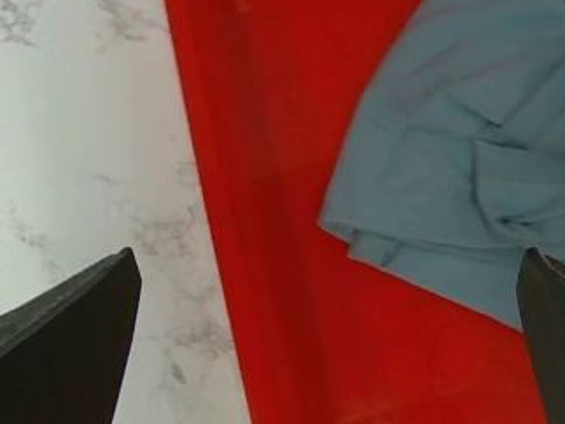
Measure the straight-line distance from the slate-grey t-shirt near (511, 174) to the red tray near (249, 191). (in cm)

16.2 cm.

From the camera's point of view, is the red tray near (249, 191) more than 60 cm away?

No.

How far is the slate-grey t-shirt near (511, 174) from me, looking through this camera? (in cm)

40.2 cm.

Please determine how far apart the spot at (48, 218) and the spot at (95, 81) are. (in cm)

9.5 cm.

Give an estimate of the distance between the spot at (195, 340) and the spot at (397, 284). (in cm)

12.8 cm.

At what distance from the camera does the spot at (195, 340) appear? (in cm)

42.0 cm.

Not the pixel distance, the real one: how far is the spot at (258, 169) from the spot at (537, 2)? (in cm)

20.8 cm.

